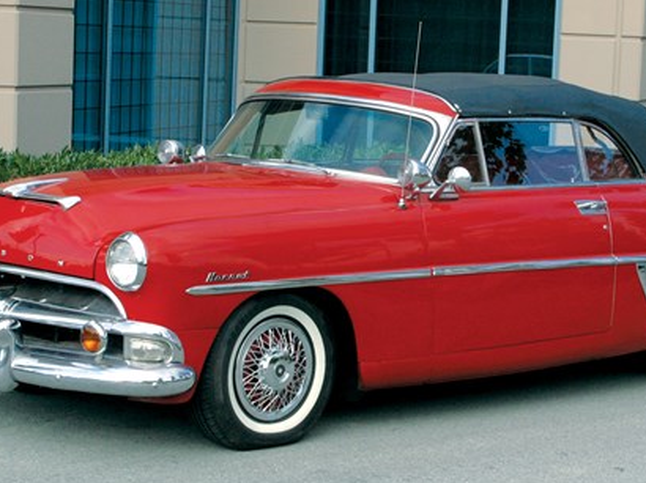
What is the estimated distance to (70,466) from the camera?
21.5 ft

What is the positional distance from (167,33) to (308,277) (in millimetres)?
8949

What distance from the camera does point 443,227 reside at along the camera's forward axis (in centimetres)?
733

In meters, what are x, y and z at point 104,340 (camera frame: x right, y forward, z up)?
(-0.85, 6.43, -0.39)

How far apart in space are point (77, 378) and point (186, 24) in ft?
32.1

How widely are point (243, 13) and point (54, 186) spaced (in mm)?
10223

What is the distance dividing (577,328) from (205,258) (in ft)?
7.18

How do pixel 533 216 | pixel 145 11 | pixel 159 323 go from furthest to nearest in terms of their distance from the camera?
pixel 145 11 → pixel 533 216 → pixel 159 323

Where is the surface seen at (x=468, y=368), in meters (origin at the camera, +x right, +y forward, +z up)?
(0.67, 7.51, -0.59)

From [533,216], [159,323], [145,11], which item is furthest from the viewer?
[145,11]

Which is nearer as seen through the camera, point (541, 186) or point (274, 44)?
point (541, 186)

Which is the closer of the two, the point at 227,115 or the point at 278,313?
the point at 278,313

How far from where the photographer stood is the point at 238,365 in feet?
22.1

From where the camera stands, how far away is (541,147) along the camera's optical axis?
8005mm

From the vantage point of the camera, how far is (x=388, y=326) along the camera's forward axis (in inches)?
282

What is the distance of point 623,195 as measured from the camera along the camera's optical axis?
8180mm

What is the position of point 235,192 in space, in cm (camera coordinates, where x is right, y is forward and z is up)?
(-38, 707, 21)

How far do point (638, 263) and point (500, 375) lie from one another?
2.94 ft

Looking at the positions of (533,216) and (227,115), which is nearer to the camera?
(533,216)

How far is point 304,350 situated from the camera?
6964mm

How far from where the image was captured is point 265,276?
6700 mm

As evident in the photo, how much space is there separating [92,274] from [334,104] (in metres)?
1.87

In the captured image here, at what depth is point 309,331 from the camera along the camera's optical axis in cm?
695
